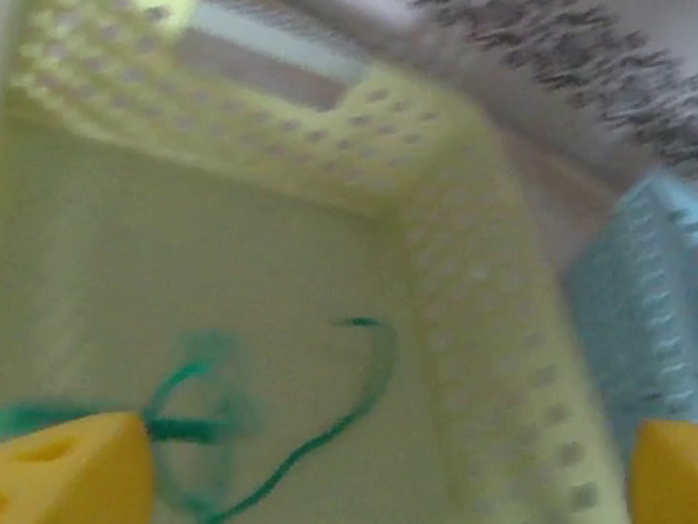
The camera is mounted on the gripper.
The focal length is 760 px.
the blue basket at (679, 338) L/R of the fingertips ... right
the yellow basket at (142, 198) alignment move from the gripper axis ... left by 10cm, down by 8cm
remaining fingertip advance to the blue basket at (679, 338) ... 20cm
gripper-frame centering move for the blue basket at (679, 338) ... right by 13cm, down by 14cm
